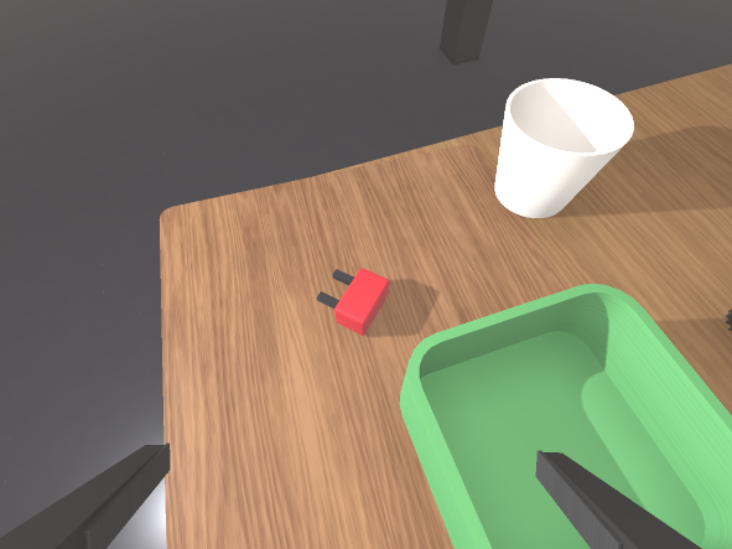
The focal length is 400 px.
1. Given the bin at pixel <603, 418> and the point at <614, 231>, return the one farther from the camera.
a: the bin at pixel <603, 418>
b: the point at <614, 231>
b
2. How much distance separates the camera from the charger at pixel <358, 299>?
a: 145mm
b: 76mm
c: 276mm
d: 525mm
c
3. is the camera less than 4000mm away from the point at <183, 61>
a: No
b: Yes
b
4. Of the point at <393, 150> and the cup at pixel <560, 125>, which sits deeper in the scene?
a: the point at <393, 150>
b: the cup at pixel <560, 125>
a
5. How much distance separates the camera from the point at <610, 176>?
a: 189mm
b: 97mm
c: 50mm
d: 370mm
d
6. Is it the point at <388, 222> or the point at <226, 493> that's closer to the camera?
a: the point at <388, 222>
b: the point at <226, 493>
b
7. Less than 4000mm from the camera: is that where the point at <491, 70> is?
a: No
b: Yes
b
